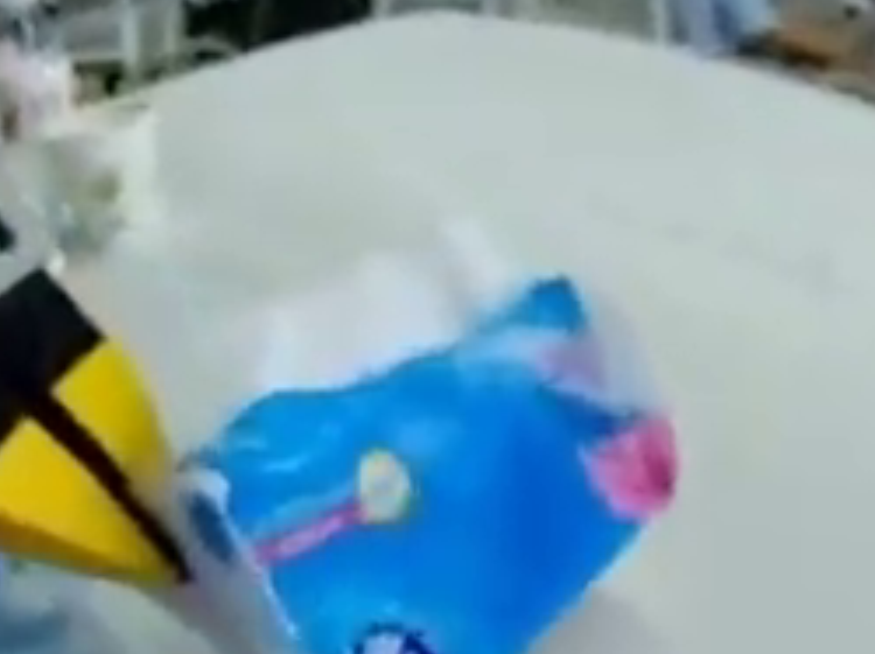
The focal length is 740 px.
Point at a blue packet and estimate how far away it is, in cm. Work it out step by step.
Location: (400, 522)
Opposite edges: (349, 383), (526, 648)
Span in the image = sqrt((526 - 349)^2 + (648 - 383)^2) = 319 px
Actual span ≈ 6.9 cm
Depth = focal length * actual span / span in the image = 740 * 6.9 / 319 = 16.0 cm
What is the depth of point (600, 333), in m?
0.201
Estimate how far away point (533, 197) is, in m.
0.482
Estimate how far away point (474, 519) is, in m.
0.159
